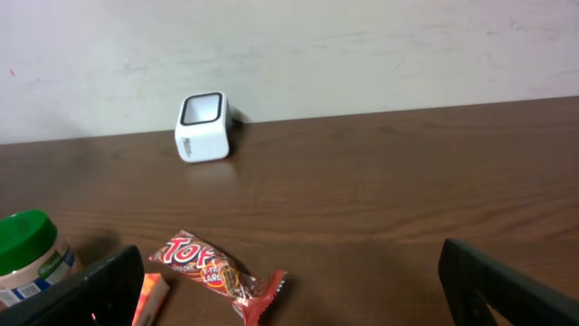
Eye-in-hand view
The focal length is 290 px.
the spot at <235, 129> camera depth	596 mm
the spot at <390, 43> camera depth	504 mm
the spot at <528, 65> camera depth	493 mm
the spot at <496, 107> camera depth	512 mm
